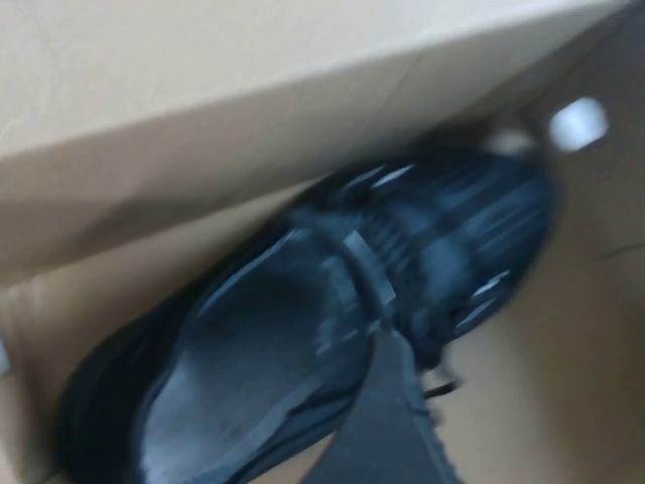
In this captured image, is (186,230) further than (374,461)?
Yes

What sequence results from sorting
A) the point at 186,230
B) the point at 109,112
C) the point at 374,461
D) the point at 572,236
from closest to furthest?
the point at 374,461 → the point at 109,112 → the point at 186,230 → the point at 572,236

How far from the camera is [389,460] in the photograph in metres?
0.07

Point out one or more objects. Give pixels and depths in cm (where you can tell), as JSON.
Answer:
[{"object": "shoe", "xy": [303, 323]}, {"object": "box wall", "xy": [203, 141], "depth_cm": 21.6}]

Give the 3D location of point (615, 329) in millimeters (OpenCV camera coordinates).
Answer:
(164, 41, 342)

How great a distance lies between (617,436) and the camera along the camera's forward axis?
1.076 feet

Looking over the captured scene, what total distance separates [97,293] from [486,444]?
20.6 cm

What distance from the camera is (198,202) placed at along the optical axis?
0.28 metres

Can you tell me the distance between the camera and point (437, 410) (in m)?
0.31

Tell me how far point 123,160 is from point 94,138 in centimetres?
2.0

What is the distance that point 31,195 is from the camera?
206 millimetres

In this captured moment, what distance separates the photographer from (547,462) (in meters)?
0.32

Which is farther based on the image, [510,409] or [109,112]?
[510,409]

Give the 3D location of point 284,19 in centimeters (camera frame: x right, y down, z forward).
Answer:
(-1.2, -8.2, 21.5)

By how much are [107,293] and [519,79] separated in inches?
8.74

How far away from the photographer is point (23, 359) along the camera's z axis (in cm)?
28.2

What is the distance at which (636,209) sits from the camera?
32.6 centimetres

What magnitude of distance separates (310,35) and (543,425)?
0.23m
